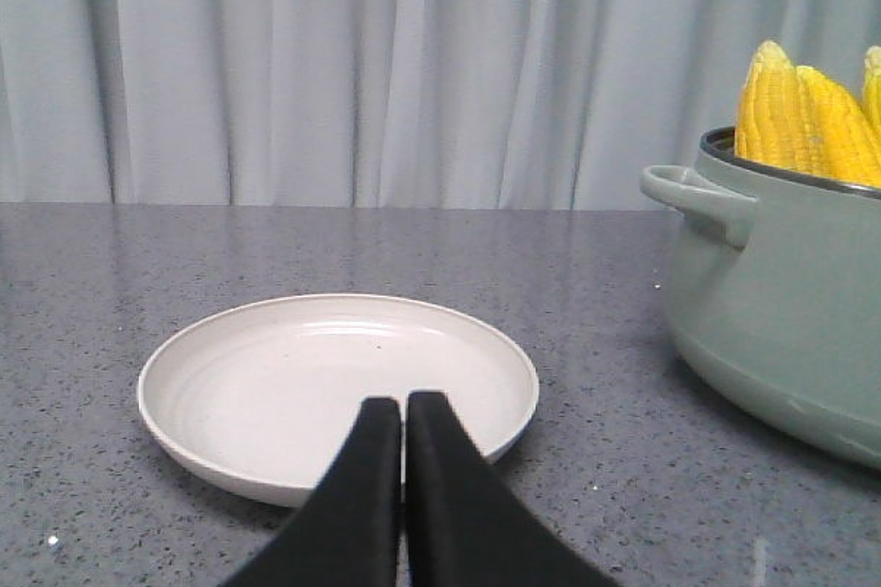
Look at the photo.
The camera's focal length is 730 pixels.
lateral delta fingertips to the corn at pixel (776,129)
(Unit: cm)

Best guess: 21.3 centimeters to the right.

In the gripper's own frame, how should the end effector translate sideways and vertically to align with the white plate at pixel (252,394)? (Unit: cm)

Move the gripper 7.1 centimeters to the left and 13.3 centimeters down.

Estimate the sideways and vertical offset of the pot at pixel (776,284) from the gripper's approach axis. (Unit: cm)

To line the gripper up with the pot at pixel (776,284) in its own frame, it should move 17.6 centimeters to the right and 6.0 centimeters down.

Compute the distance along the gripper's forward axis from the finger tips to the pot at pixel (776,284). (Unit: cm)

Looks like 20.1 centimeters.

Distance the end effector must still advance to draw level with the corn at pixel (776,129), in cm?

29.6 centimeters or so.

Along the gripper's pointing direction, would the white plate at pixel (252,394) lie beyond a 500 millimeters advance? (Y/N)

N

